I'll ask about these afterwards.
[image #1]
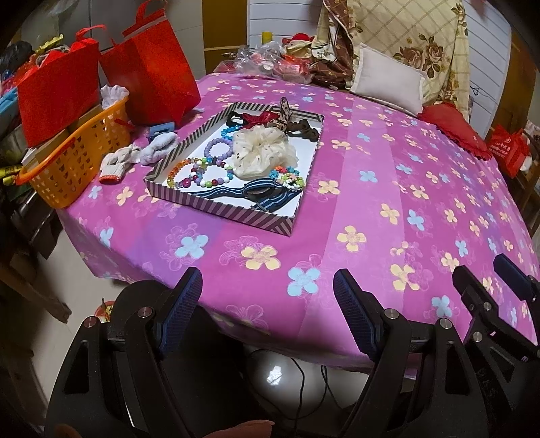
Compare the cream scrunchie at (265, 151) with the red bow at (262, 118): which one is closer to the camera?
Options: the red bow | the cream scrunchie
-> the cream scrunchie
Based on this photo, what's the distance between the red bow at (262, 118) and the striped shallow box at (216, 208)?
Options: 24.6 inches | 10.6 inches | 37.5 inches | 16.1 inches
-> 10.6 inches
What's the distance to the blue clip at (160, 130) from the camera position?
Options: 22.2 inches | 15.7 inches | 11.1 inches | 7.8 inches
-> 15.7 inches
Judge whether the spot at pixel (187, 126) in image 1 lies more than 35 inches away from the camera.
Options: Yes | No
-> No
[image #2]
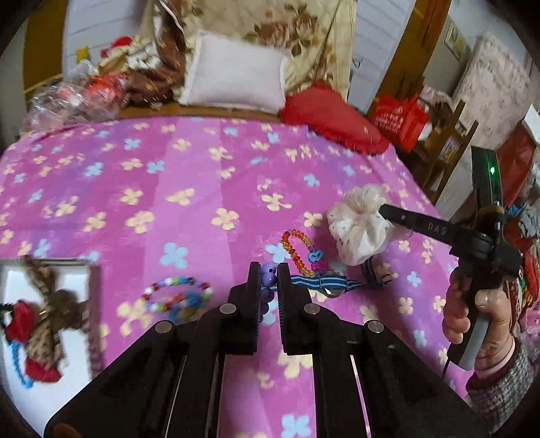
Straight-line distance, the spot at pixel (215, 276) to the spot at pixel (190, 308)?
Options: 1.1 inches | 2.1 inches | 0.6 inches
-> 2.1 inches
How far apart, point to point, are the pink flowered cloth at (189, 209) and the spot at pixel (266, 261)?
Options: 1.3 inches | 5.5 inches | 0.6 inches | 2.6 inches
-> 5.5 inches
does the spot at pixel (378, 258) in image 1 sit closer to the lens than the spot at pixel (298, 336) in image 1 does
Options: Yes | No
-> No
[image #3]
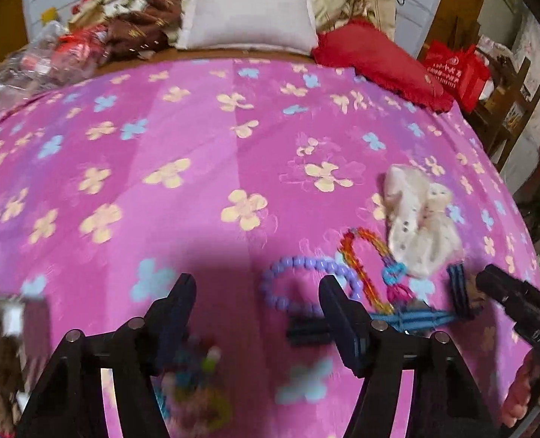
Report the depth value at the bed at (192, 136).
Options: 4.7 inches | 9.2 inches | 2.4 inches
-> 9.2 inches
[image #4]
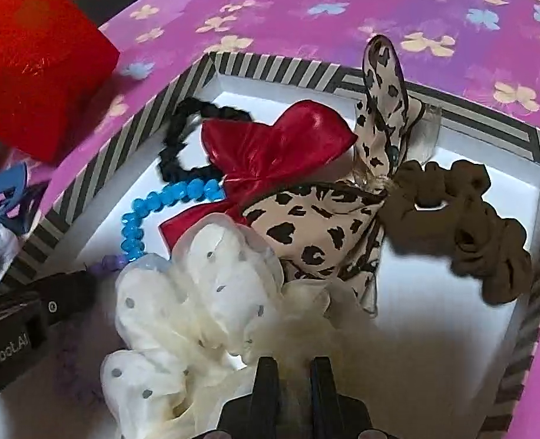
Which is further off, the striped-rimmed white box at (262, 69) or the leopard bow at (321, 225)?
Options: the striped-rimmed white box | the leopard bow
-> the striped-rimmed white box
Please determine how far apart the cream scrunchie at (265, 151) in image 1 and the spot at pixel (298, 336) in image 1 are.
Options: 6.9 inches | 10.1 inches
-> 10.1 inches
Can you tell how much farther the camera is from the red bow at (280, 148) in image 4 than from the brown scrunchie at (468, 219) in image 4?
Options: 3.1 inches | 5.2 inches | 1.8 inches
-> 1.8 inches
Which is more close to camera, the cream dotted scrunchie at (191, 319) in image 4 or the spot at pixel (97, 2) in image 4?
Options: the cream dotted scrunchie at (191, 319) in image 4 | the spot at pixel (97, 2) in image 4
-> the cream dotted scrunchie at (191, 319) in image 4
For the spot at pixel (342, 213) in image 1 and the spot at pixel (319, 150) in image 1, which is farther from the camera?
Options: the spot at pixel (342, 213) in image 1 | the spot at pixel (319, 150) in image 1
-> the spot at pixel (319, 150) in image 1
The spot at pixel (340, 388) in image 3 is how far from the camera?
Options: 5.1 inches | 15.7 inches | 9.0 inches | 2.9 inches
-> 5.1 inches
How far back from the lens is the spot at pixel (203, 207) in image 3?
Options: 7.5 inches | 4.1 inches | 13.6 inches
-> 7.5 inches
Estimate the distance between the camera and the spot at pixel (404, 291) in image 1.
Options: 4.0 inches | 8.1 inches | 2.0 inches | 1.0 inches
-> 8.1 inches
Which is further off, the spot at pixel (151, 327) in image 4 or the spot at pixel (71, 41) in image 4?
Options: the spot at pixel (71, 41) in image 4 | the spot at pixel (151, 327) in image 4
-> the spot at pixel (71, 41) in image 4
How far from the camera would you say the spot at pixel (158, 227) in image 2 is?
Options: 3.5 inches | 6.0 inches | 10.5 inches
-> 10.5 inches
